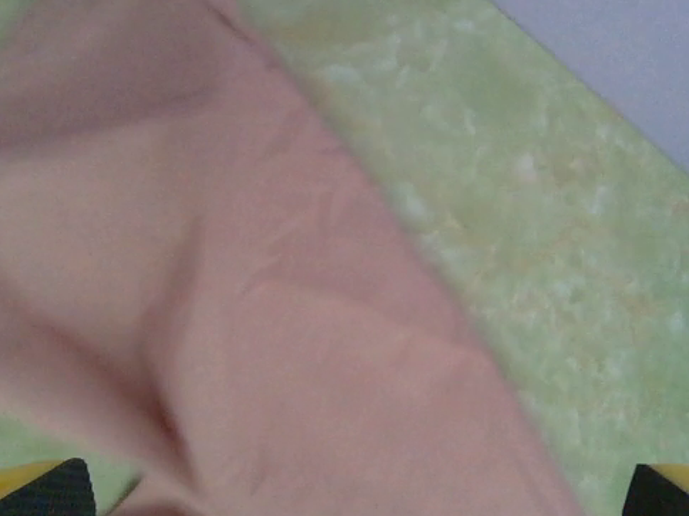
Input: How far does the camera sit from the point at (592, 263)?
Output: The camera is 0.383 meters from the point at (592, 263).
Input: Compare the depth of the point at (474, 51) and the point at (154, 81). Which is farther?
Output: The point at (474, 51) lies farther out.
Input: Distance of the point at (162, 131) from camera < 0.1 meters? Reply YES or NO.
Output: NO
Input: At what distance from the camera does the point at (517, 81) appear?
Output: Estimated at 0.366 meters.
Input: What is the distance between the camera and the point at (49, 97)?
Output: I'd say 0.237 meters.
